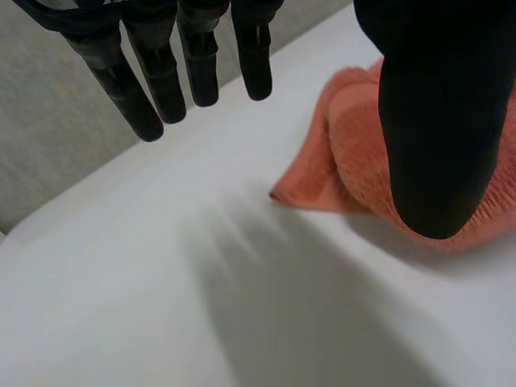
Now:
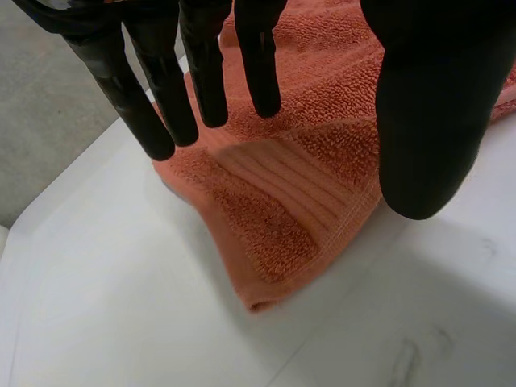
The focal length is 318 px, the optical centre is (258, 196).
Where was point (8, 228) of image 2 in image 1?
[5, 233]
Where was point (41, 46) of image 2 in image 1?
[65, 88]
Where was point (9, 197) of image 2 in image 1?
[12, 207]
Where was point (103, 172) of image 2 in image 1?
[88, 211]
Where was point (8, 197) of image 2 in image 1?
[11, 207]
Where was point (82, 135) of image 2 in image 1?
[86, 164]
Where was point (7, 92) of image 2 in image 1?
[29, 122]
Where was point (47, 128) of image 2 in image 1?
[57, 155]
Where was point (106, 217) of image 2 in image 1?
[72, 262]
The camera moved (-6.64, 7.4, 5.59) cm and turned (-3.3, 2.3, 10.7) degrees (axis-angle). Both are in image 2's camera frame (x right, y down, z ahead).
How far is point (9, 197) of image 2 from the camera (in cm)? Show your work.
Match in image 1: (12, 207)
Lens distortion: small
Corrected for the turn = (12, 207) rotated by (3.3, -2.3, -10.7) degrees = (-3, 237)
Parallax in y = 237 − 197 = 40 px
Pixels from centre = 237 − 196 = 41 px
Depth = (focal length × move down − pixels from centre × move ahead) ÷ parallax = (318 × 7.4 − 41 × 5.59) ÷ 40 = (2353.2 − 229.19) ÷ 40 = 2124.01 ÷ 40 = 53.1 cm
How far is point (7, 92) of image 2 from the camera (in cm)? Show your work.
Match in image 1: (29, 122)
Lens distortion: small
Corrected for the turn = (29, 122) rotated by (3.3, -2.3, -10.7) degrees = (-6, 147)
Parallax in y = 147 − 92 = 55 px
Pixels from centre = 147 − 196 = -49 px
Depth = (focal length × move down − pixels from centre × move ahead) ÷ parallax = (318 × 7.4 − (-49) × 5.59) ÷ 55 = (2353.2 − (-273.91)) ÷ 55 = 2627.11 ÷ 55 = 47.8 cm
